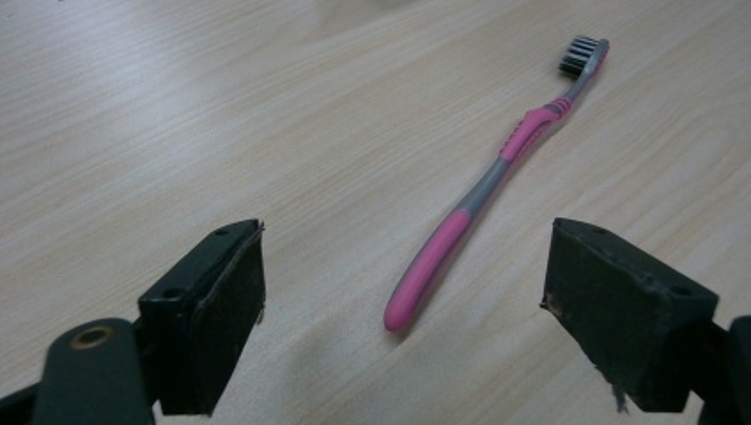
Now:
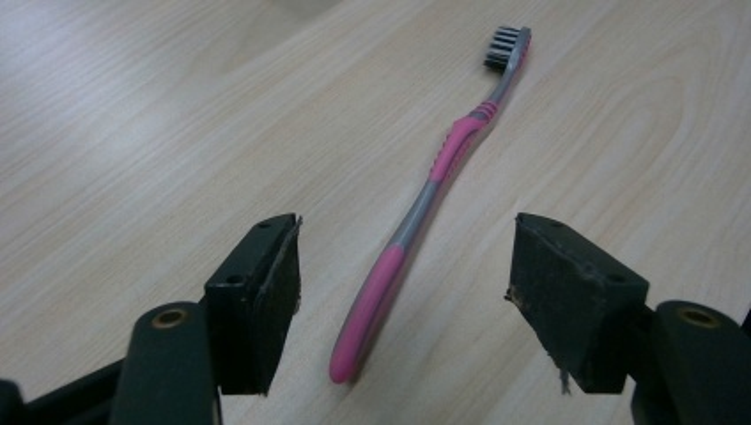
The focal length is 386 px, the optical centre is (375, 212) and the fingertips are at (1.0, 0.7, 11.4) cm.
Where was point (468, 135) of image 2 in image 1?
[541, 124]
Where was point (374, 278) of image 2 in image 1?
[439, 237]
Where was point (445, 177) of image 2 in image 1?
[515, 159]
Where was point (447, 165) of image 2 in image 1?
[518, 147]
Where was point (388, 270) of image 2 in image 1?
[453, 232]
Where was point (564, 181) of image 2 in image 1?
[633, 183]
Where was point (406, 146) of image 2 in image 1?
[476, 128]
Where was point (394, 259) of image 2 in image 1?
[460, 223]
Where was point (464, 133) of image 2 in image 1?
[538, 122]
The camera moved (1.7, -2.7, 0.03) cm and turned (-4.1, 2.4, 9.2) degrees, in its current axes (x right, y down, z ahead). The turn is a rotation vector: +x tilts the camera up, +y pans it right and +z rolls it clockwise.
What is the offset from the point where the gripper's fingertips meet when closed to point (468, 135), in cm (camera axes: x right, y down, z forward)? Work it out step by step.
Match in image 1: (541, 124)
Lens distortion: small
Corrected for the turn = (541, 124) rotated by (4.1, -2.4, -9.2) degrees = (507, 72)
Disparity in y = 72 - 135 = -63 px
Pixels from centre = 72 - 212 = -140 px
Depth = (focal length * move down - pixels from centre * move ahead) / disparity = (386 * (-2.7) - (-140) * 0.03) / (-63) = (-1042.2 - (-4.2)) / (-63) = -1038 / (-63) = 16.5 cm
Right of the camera = (x - centre x) * depth / focal length = (468 - 375) * 16.5 / 386 = 4.0 cm
Down from the camera = (y - centre y) * depth / focal length = (135 - 212) * 16.5 / 386 = -3.3 cm
Offset = (right, down, depth) - fingertips = (4.0, -3.3, 16.5) - (1.0, 0.7, 11.4) = (3.0, -4.0, 5.1) cm
Would the fingertips close on that exact spot? no
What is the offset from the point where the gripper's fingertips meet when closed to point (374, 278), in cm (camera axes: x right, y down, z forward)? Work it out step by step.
Match in image 1: (439, 237)
Lens distortion: small
Corrected for the turn = (439, 237) rotated by (4.1, -2.4, -9.2) degrees = (423, 200)
Disparity in y = 200 - 278 = -78 px
Pixels from centre = 200 - 212 = -12 px
Depth = (focal length * move down - pixels from centre * move ahead) / disparity = (386 * (-2.7) - (-12) * 0.03) / (-78) = (-1042.2 - (-0.36)) / (-78) = -1041.84 / (-78) = 13.4 cm
Right of the camera = (x - centre x) * depth / focal length = (374 - 375) * 13.4 / 386 = 0.0 cm
Down from the camera = (y - centre y) * depth / focal length = (278 - 212) * 13.4 / 386 = 2.3 cm
Offset = (right, down, depth) - fingertips = (0.0, 2.3, 13.4) - (1.0, 0.7, 11.4) = (-1.0, 1.6, 2.0) cm
Would the fingertips close on that exact spot? no
